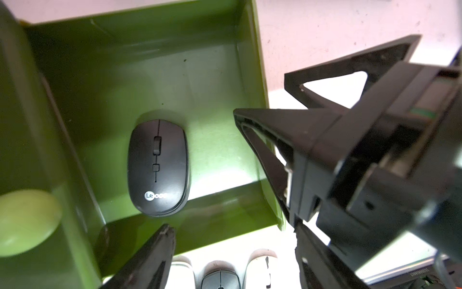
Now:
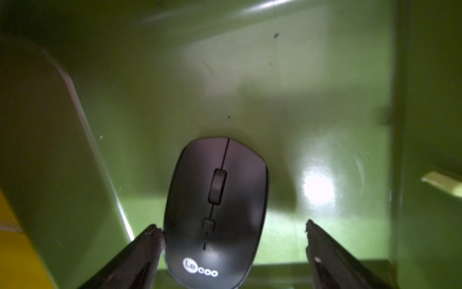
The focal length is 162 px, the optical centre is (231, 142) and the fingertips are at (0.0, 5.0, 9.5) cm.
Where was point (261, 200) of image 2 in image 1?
[184, 152]
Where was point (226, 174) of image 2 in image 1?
[161, 138]
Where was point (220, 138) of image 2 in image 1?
[154, 120]
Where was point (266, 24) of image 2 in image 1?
[179, 54]
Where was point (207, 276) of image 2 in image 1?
[161, 198]
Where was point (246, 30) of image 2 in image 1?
[168, 57]
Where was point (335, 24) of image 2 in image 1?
[215, 58]
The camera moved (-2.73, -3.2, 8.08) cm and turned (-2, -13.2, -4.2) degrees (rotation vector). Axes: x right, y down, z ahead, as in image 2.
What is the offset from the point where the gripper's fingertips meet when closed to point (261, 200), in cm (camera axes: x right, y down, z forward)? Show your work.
Same point in image 1: (184, 152)
Lens distortion: small
With the camera's turn undone = (184, 152) rotated by (2, 13.2, 4.2) degrees = (222, 144)
Disparity in y = 144 - 200 = -56 px
Pixels from centre = 144 - 142 = 2 px
Depth = (focal length * move down - pixels from centre * move ahead) / disparity = (162 * (-3.2) - 2 * 8.08) / (-56) = (-518.4 - 16.16) / (-56) = -534.56 / (-56) = 9.5 cm
Right of the camera ≈ 1.8 cm
Down from the camera ≈ 3.2 cm
From the fingertips = (right, down, depth) - fingertips = (1.8, 3.2, 9.5) - (0.0, 5.0, 9.5) = (1.8, -1.8, 0.0) cm
Would closing now pinch that exact spot? maybe
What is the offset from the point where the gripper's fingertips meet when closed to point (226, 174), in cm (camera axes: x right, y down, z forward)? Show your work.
Same point in image 1: (161, 138)
Lens distortion: small
With the camera's turn undone = (161, 138) rotated by (2, 13.2, 4.2) degrees = (202, 129)
Disparity in y = 129 - 174 = -45 px
Pixels from centre = 129 - 142 = -13 px
Depth = (focal length * move down - pixels from centre * move ahead) / disparity = (162 * (-3.2) - (-13) * 8.08) / (-45) = (-518.4 - (-105.04)) / (-45) = -413.36 / (-45) = 9.2 cm
Right of the camera = (x - centre x) * depth / focal length = (226 - 231) * 9.2 / 162 = -0.3 cm
Down from the camera = (y - centre y) * depth / focal length = (174 - 142) * 9.2 / 162 = 1.8 cm
From the fingertips = (right, down, depth) - fingertips = (-0.3, 1.8, 9.2) - (0.0, 5.0, 9.5) = (-0.3, -3.2, -0.3) cm
Would closing now pinch that exact spot? no
